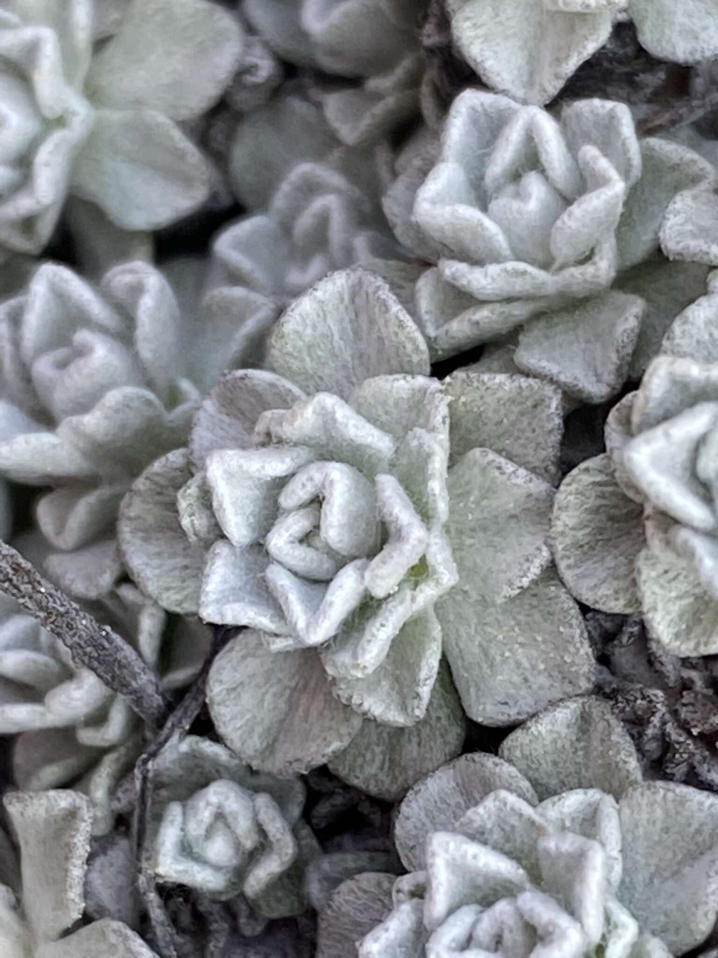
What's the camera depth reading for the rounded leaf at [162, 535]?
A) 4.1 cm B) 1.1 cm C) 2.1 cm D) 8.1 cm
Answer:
D) 8.1 cm
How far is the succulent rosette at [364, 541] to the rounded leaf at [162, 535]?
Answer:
1.1 cm
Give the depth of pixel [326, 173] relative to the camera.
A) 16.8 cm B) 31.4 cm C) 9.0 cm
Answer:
C) 9.0 cm
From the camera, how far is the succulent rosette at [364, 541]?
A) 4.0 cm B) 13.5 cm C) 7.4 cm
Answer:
C) 7.4 cm
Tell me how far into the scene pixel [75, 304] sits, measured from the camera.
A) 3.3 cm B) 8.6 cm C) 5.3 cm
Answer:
B) 8.6 cm
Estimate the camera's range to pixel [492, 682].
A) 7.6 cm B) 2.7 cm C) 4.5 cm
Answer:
A) 7.6 cm
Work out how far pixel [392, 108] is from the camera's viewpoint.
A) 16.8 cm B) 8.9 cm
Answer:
B) 8.9 cm
